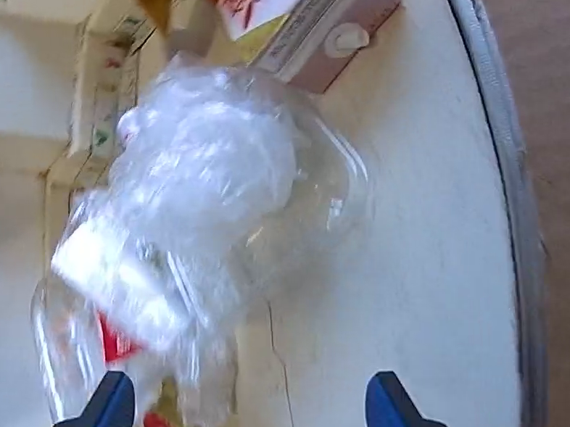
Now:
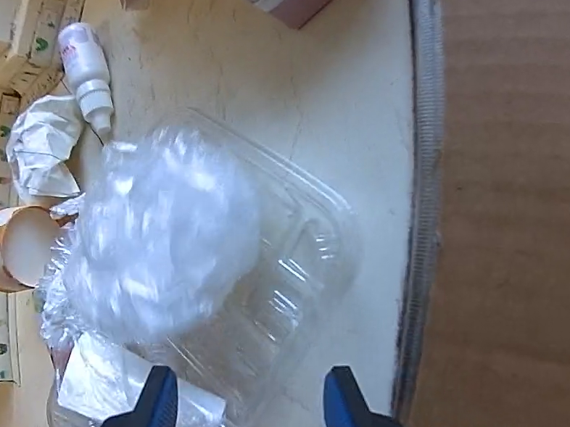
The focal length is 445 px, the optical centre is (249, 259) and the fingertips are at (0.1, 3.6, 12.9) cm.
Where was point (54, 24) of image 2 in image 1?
[110, 116]
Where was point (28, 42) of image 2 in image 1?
[88, 137]
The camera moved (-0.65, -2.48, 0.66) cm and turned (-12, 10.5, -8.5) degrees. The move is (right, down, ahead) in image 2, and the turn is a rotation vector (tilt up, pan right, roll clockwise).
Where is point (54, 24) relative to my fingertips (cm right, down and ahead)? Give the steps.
Match in image 1: (110, 116)
Lens distortion: too large to triangulate
Estimated depth ≈ 24.6 cm
Right of the camera ≈ -13.1 cm
Down from the camera ≈ -15.7 cm
From the fingertips = (right, down, depth) − fingertips = (-13.1, -15.7, 24.6) − (0.1, 3.6, 12.9) = (-13.2, -19.3, 11.7) cm
Between the fingers? no
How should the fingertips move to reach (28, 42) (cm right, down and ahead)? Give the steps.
Match in image 1: (88, 137)
Lens distortion: too large to triangulate
Estimated depth ≈ 24.4 cm
Right of the camera ≈ -14.7 cm
Down from the camera ≈ -14.5 cm
From the fingertips = (right, down, depth) − fingertips = (-14.7, -14.5, 24.4) − (0.1, 3.6, 12.9) = (-14.8, -18.1, 11.5) cm
Between the fingers? no
